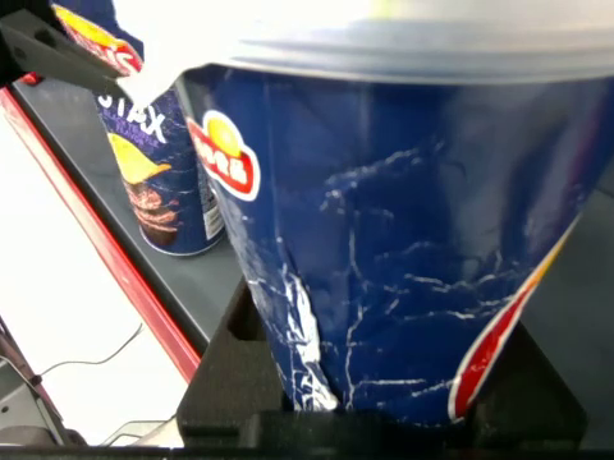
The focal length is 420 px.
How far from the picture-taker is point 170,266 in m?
0.337

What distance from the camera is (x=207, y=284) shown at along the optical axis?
32.3 cm

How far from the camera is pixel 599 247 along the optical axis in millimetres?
305

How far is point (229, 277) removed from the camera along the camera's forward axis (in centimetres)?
32.4

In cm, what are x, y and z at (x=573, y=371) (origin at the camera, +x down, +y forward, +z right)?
(9.2, 26.3, 17.3)

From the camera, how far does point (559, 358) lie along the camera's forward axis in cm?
26.8

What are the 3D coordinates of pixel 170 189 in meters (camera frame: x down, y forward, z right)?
(-0.027, 0.280, -0.090)

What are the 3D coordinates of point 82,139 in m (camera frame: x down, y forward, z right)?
(-0.094, 0.439, -0.233)

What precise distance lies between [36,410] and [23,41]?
35.9 centimetres

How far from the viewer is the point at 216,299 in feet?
1.035

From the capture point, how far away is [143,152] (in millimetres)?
255

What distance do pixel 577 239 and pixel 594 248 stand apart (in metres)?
0.013

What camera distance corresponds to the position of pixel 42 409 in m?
0.408

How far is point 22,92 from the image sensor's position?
1.636 feet
